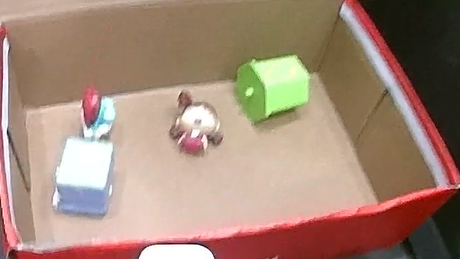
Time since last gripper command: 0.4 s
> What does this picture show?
It shows an open cardboard box with a red rim holding a few small, colorful toy-like objects.
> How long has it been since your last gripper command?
It has been 0.4 seconds since my last gripper command.
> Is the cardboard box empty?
No, there are several small objects inside it.
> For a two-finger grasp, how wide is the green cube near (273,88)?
approximately 0.071 meters
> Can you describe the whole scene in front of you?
An open cardboard box with a plain brown interior and red outer edges fills most of the view. Inside are a bright green block-like object, a pale blue block, a brown figurine with some red on it, and a small red and teal item. The area around the box is dark.
